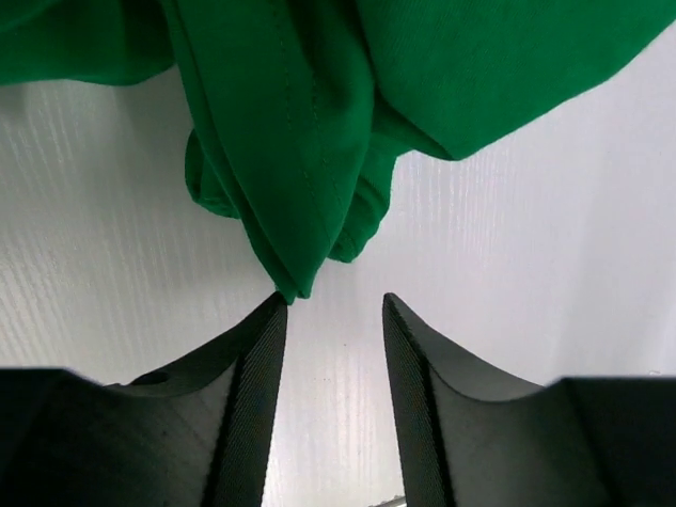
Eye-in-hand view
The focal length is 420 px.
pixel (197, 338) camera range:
7.0in
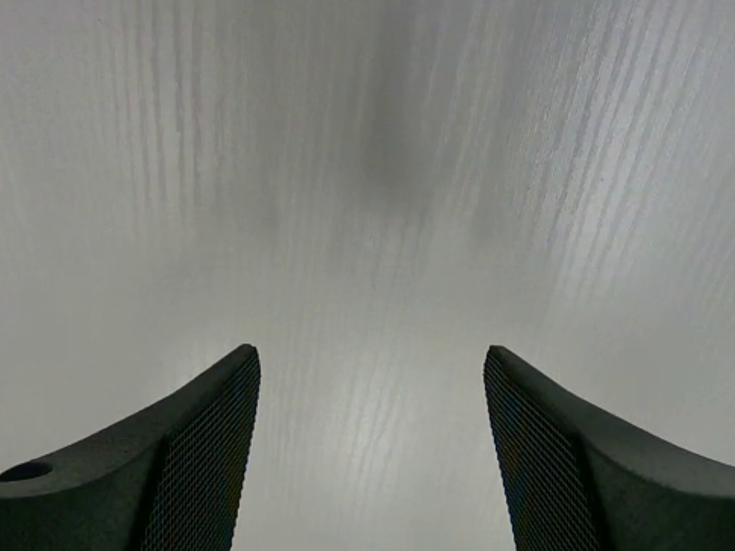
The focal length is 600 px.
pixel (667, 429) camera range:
8.3in
